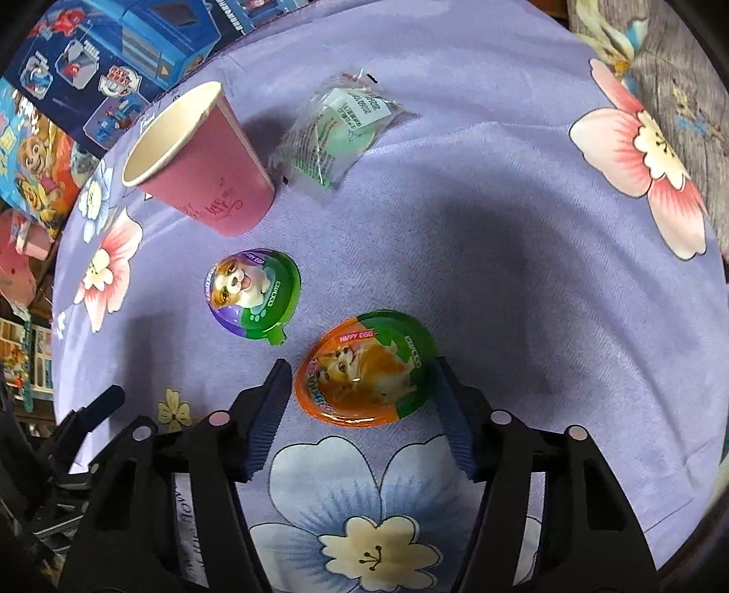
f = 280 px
What's the depth to the point at (275, 454) in metres? Number only. -> 0.128
In this picture, how far from the camera is the point at (282, 85) in metres? Number only. -> 0.194
From the camera, how far is the point at (372, 532) in metres? Number only. -> 0.104
Pick the farther one: the point at (306, 60) or the point at (366, 462). -> point at (306, 60)
Report the depth value at the point at (414, 479). Answer in metres. Number only. -> 0.108
